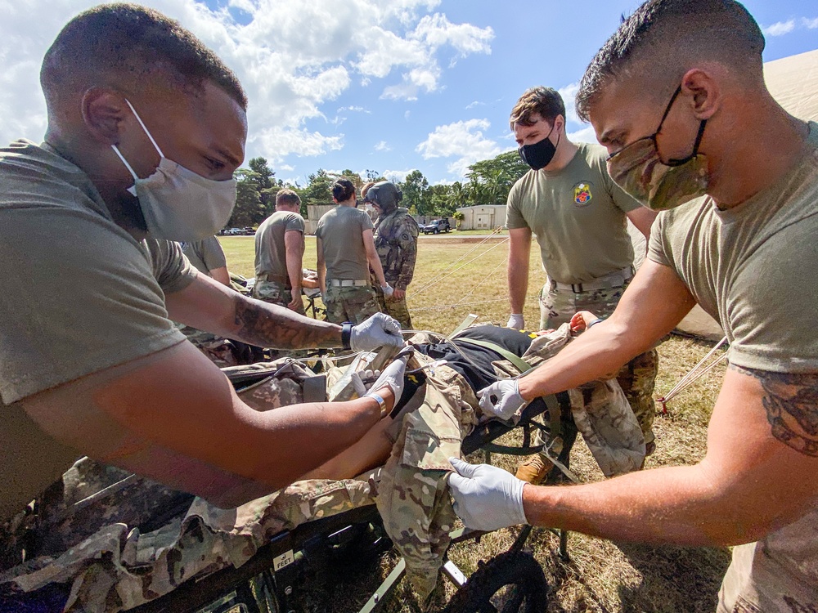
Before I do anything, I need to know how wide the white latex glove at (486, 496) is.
11.3cm
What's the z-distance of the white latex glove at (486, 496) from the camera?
76.3cm
